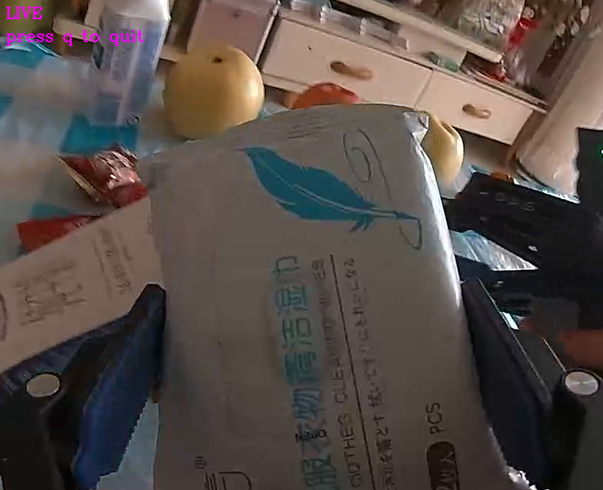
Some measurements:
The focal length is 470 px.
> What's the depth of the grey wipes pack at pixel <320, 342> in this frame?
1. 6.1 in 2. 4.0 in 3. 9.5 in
2
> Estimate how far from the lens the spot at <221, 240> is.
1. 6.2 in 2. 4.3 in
2
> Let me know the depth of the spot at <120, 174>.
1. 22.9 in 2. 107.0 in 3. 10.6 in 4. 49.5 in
3
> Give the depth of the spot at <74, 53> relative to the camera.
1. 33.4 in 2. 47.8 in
2
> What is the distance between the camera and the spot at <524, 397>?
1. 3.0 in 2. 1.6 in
1
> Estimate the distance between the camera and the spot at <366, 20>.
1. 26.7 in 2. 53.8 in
2
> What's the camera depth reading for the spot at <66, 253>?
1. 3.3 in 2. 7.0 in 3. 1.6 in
2
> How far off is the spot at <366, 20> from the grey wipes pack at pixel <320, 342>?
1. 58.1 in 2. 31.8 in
1
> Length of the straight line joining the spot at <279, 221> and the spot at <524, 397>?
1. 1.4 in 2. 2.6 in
2
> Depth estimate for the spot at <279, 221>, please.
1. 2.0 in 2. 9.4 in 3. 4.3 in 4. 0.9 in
3
